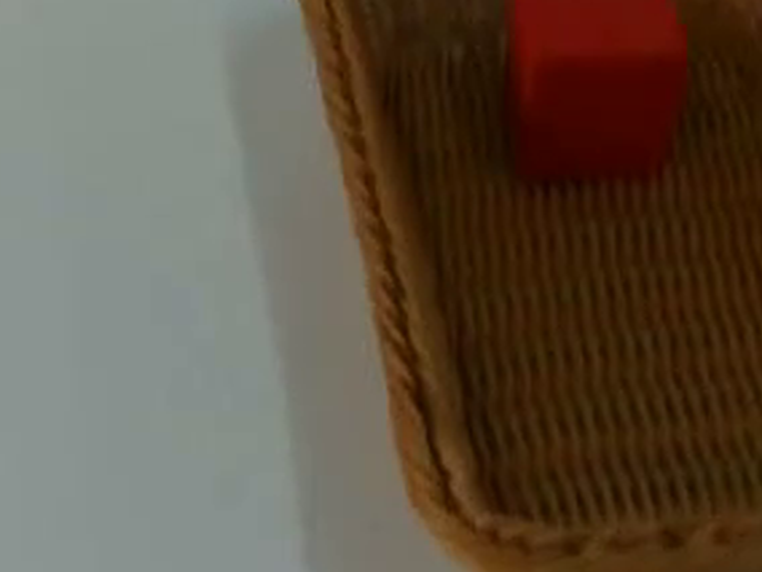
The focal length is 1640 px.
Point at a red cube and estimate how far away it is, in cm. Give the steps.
Pixel: (594, 33)
Edge pixels: (511, 71), (685, 71)
Apparent span = 685 − 511 = 174 px
True span ≈ 5.4 cm
Depth = focal length × true span / apparent span = 1640 × 5.4 / 174 = 50.9 cm
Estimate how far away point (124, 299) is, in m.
0.56
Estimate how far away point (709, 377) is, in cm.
50.2
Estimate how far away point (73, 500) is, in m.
0.50
